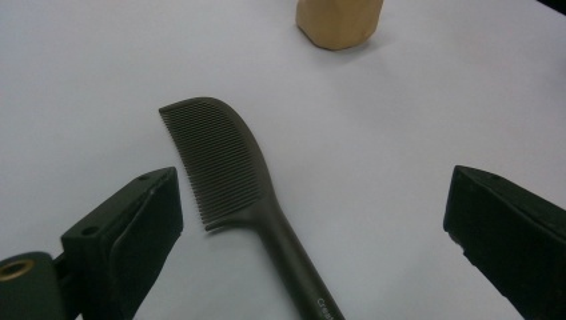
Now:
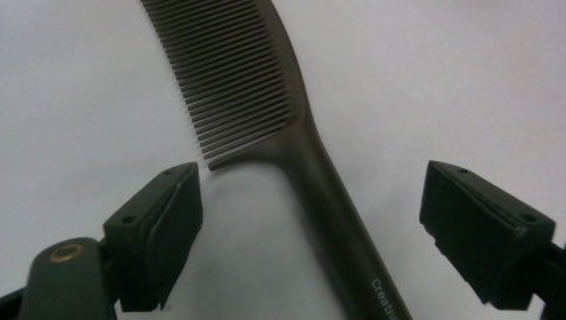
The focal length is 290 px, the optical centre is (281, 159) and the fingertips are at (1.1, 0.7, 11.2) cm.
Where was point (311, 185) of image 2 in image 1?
[273, 237]
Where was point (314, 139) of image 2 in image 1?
[276, 209]
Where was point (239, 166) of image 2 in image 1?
[228, 230]
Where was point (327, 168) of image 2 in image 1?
[286, 227]
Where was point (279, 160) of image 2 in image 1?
[253, 223]
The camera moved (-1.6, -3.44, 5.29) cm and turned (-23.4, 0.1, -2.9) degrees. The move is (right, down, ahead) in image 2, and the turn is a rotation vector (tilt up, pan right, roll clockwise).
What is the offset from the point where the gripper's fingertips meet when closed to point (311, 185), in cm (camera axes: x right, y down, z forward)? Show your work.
Same point in image 1: (273, 237)
Lens distortion: small
With the camera's turn undone = (273, 237) rotated by (23.4, -0.1, 2.9) degrees = (272, 116)
Parallax in y = 116 - 185 = -69 px
Pixels from centre = 116 - 159 = -43 px
Depth = (focal length * move down - pixels from centre * move ahead) / parallax = (290 * (-3.44) - (-43) * 5.29) / (-69) = (-997.6 - (-227.47)) / (-69) = -770.13 / (-69) = 11.2 cm
Right of the camera = (x - centre x) * depth / focal length = (311 - 281) * 11.2 / 290 = 1.2 cm
Down from the camera = (y - centre y) * depth / focal length = (185 - 159) * 11.2 / 290 = 1.0 cm
Offset = (right, down, depth) - fingertips = (1.2, 1.0, 11.2) - (1.1, 0.7, 11.2) = (0.1, 0.3, 0.0) cm
Between the fingers? yes
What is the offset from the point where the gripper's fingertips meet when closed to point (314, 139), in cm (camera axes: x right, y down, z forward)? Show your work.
Same point in image 1: (276, 209)
Lens distortion: small
With the camera's turn undone = (276, 209) rotated by (23.4, -0.1, 2.9) degrees = (276, 88)
Parallax in y = 88 - 139 = -51 px
Pixels from centre = 88 - 159 = -71 px
Depth = (focal length * move down - pixels from centre * move ahead) / parallax = (290 * (-3.44) - (-71) * 5.29) / (-51) = (-997.6 - (-375.59)) / (-51) = -622.01 / (-51) = 12.2 cm
Right of the camera = (x - centre x) * depth / focal length = (314 - 281) * 12.2 / 290 = 1.4 cm
Down from the camera = (y - centre y) * depth / focal length = (139 - 159) * 12.2 / 290 = -0.8 cm
Offset = (right, down, depth) - fingertips = (1.4, -0.8, 12.2) - (1.1, 0.7, 11.2) = (0.3, -1.5, 1.0) cm
Between the fingers? maybe
